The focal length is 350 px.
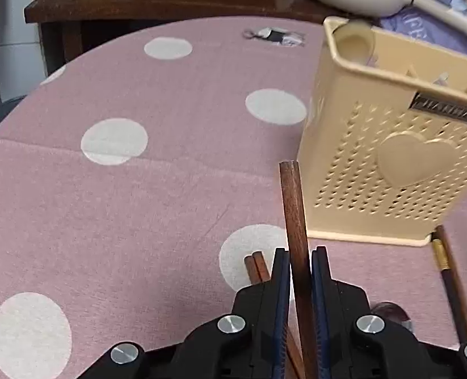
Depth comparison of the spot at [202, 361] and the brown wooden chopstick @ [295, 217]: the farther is the brown wooden chopstick @ [295, 217].
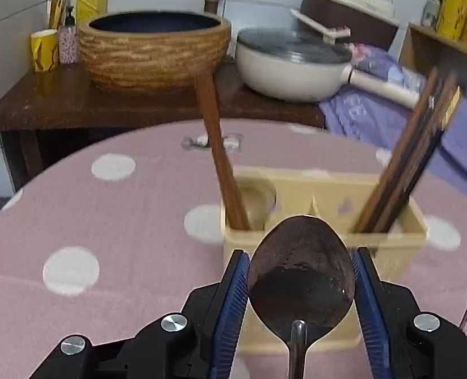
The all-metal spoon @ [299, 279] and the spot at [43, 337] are 29.9cm apart.
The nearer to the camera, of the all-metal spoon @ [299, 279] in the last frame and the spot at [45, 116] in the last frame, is the all-metal spoon @ [299, 279] in the last frame.
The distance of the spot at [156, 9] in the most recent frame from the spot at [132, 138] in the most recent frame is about 53.7cm.
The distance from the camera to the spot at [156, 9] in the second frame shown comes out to 91.1cm.
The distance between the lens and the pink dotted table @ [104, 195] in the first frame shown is 28.7cm.
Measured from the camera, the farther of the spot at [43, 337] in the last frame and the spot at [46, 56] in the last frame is the spot at [46, 56] in the last frame.
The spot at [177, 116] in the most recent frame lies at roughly 70.0cm from the camera.
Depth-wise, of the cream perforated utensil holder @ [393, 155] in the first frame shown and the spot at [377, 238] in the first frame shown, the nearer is the cream perforated utensil holder @ [393, 155] in the first frame shown.
